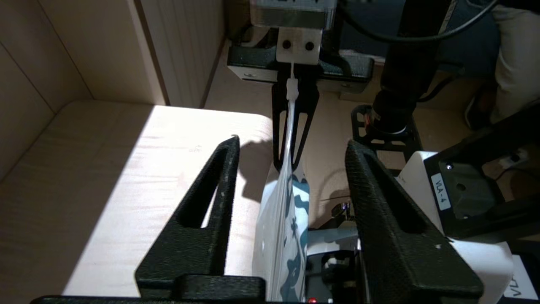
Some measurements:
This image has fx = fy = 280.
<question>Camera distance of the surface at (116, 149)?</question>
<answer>40.5 centimeters</answer>
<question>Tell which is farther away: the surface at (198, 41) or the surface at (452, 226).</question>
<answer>The surface at (198, 41)</answer>
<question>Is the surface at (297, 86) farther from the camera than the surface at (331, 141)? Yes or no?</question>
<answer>No</answer>
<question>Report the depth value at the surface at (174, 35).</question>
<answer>103.8 centimeters</answer>
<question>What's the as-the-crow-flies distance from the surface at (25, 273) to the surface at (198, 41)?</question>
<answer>128.9 centimeters</answer>
